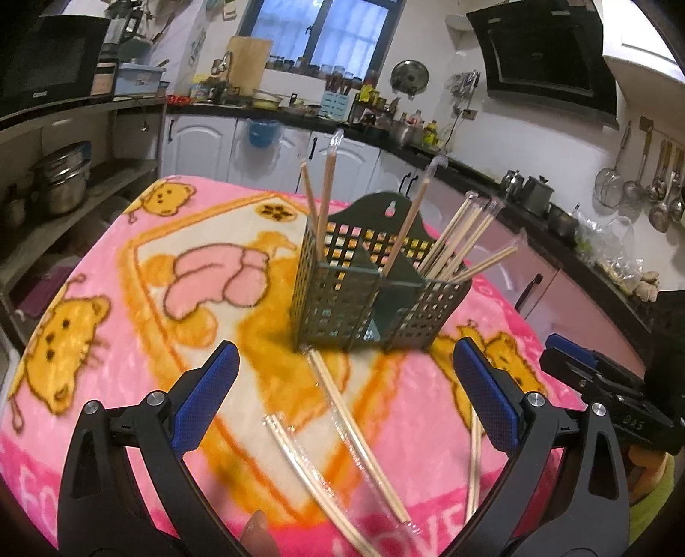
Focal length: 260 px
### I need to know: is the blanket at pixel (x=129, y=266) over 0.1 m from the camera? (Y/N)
Y

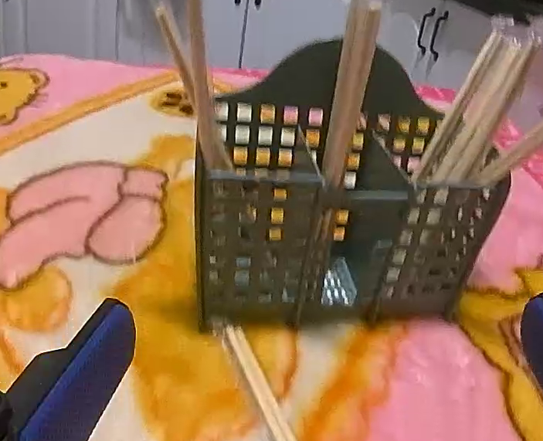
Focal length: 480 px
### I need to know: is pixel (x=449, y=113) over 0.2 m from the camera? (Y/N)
Y

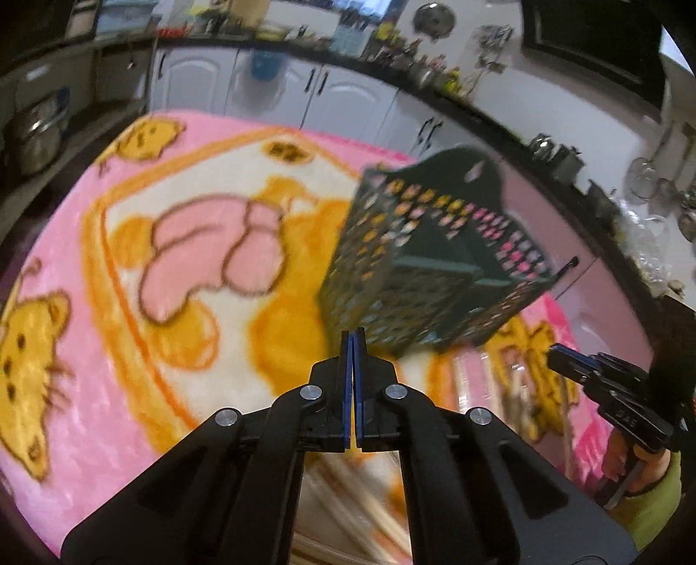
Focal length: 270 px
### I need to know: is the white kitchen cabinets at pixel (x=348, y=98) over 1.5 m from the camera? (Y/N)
N

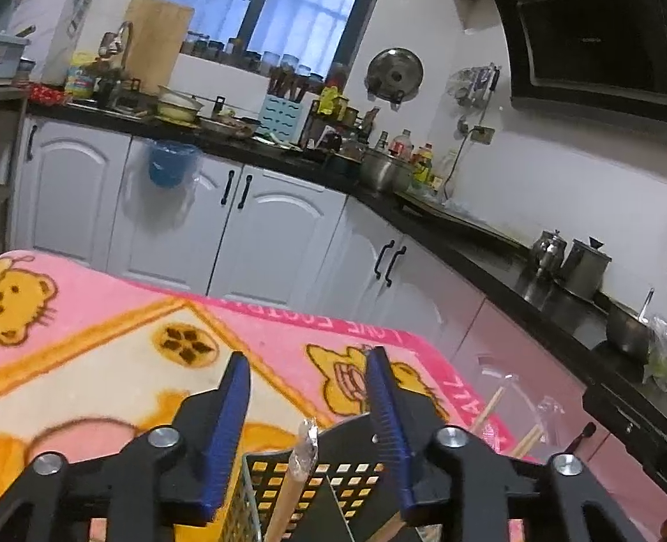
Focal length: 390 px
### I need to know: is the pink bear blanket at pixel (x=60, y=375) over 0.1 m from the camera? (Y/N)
Y

